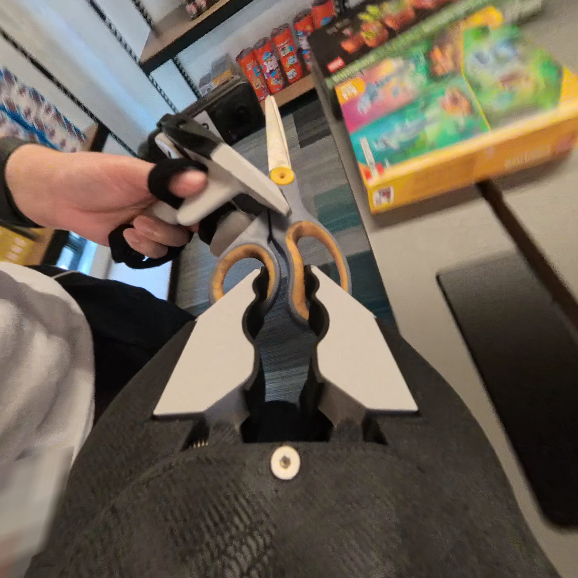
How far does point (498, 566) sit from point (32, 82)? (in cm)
286.8
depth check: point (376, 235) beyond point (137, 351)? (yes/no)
Yes
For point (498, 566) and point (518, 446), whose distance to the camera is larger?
point (518, 446)
